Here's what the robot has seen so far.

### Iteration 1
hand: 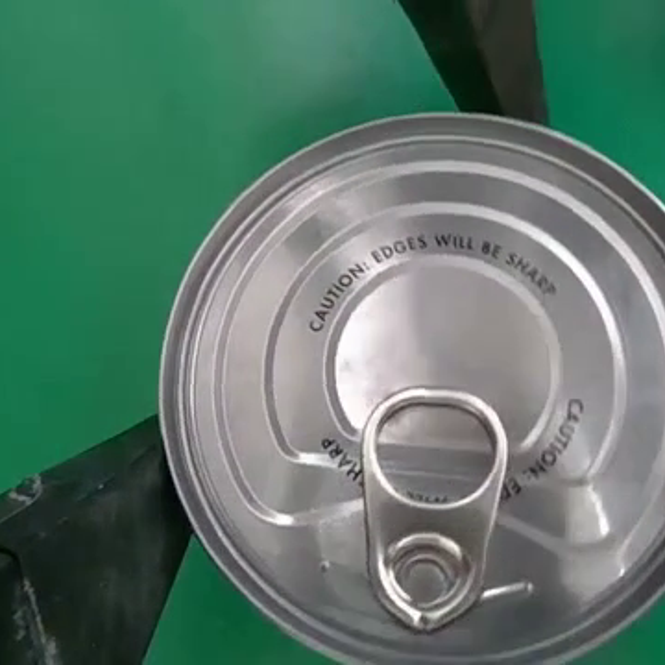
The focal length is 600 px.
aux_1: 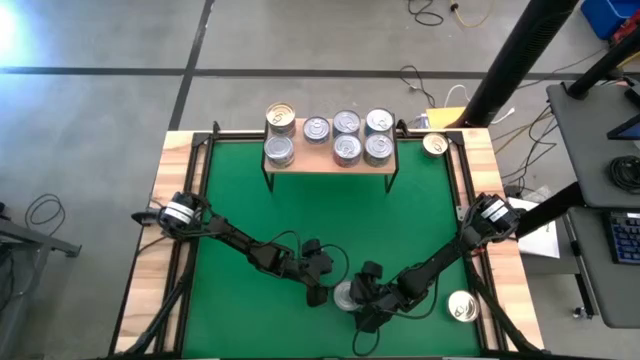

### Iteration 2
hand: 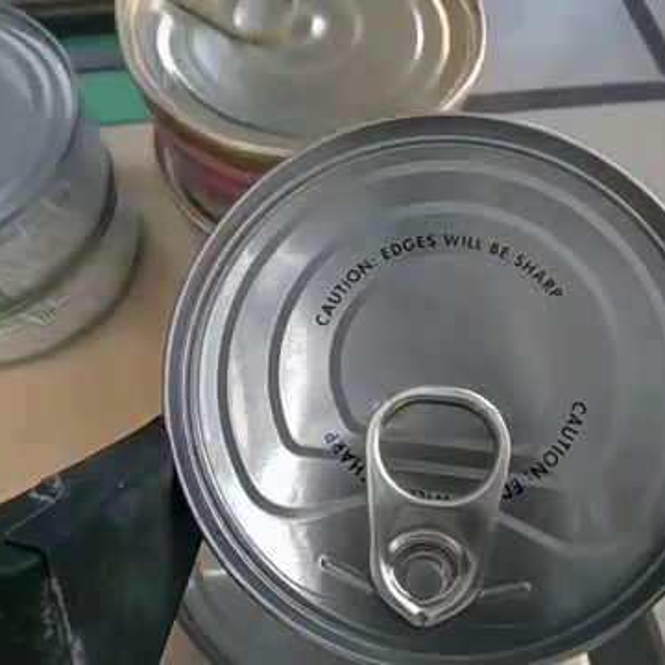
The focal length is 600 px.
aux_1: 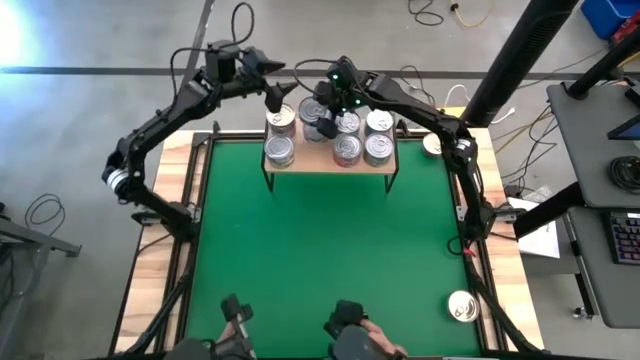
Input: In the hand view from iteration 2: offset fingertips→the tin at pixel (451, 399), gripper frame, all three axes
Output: Left by 0.2 cm, up by 1.3 cm, back by 1.2 cm.
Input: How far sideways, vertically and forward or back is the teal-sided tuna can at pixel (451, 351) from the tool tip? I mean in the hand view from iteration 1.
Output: Left by 0.2 cm, up by 2.0 cm, back by 0.8 cm.
